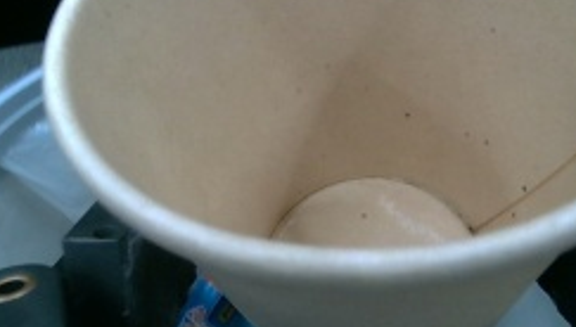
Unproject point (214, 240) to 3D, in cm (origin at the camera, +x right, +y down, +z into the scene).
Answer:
(-0.6, 0.7, 4.6)

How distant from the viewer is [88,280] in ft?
0.234

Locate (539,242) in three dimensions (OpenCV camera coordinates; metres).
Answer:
(0.021, 0.007, 0.042)

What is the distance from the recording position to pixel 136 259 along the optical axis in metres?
0.072

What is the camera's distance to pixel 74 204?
0.601 ft

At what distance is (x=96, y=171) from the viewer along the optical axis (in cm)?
5.2

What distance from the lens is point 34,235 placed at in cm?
17.5

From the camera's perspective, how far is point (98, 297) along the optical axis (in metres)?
0.072

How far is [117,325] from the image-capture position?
73mm

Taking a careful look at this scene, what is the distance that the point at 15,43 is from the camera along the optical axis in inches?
59.53

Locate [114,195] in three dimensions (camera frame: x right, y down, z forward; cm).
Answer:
(-1.6, 0.3, 5.0)

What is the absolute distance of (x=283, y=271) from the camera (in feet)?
0.142
